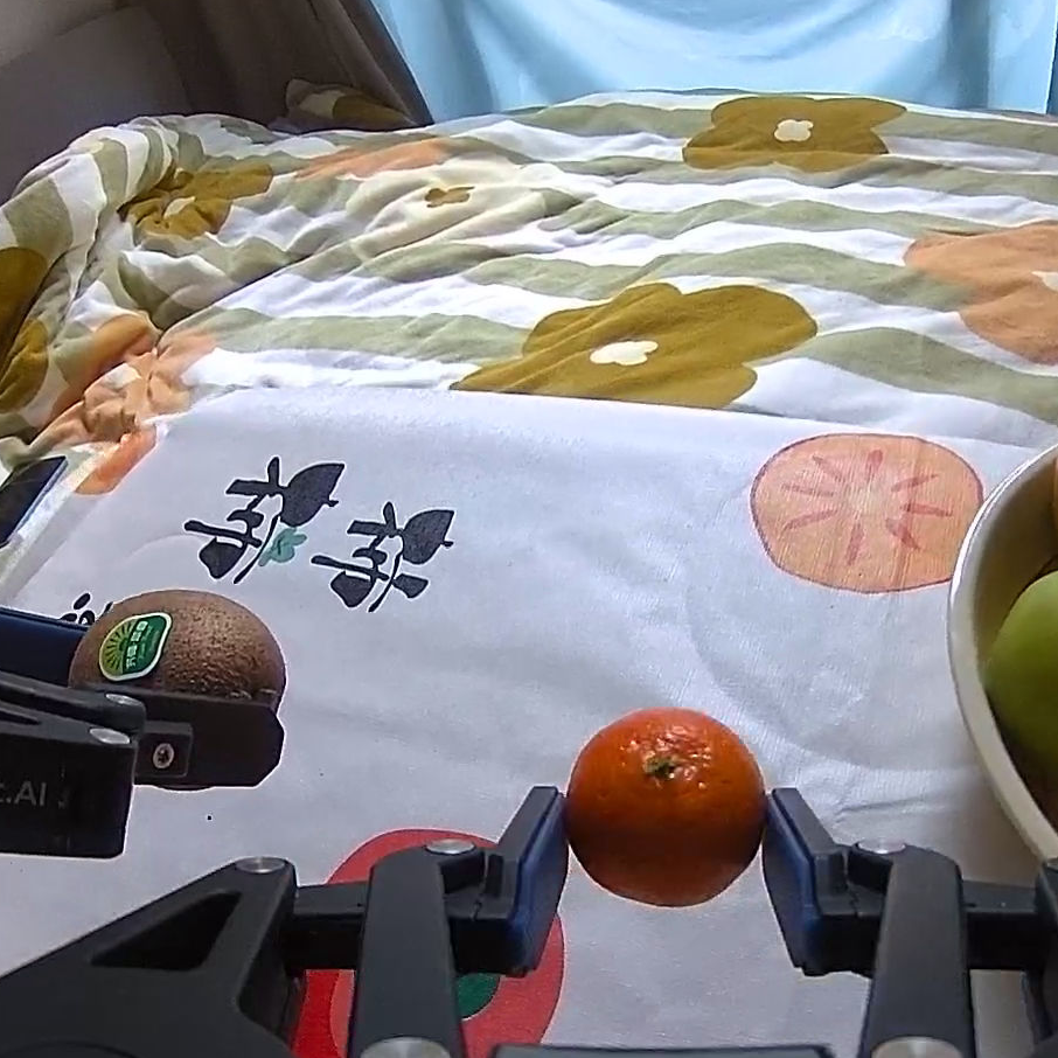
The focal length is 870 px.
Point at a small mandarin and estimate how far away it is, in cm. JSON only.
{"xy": [667, 805], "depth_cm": 12.8}
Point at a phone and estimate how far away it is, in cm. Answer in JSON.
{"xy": [13, 505], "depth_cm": 69.6}
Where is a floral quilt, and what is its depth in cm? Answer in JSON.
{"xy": [647, 236], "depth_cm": 86.4}
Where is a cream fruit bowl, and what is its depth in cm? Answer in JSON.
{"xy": [980, 633], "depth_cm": 21.2}
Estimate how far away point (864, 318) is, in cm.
68.9
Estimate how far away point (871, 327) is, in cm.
66.4
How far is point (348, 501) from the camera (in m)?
0.328
